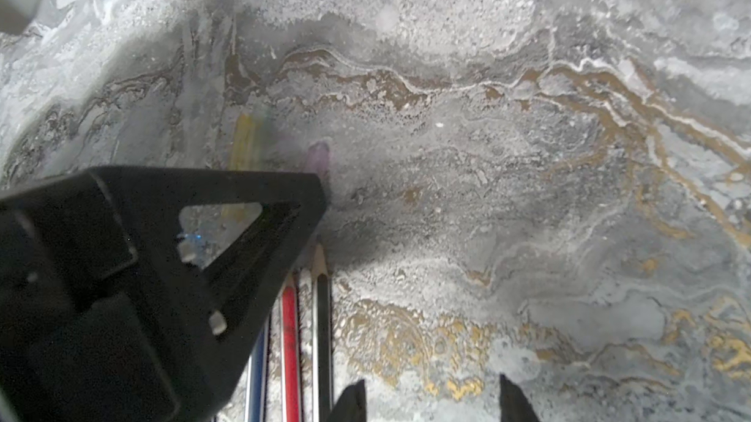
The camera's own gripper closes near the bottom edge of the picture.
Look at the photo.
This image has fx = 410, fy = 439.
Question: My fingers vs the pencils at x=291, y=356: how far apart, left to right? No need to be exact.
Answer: Left: 6 cm

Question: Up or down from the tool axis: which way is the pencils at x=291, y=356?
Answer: Down

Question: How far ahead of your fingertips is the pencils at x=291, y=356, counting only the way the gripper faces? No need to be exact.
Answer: Approximately 6 cm

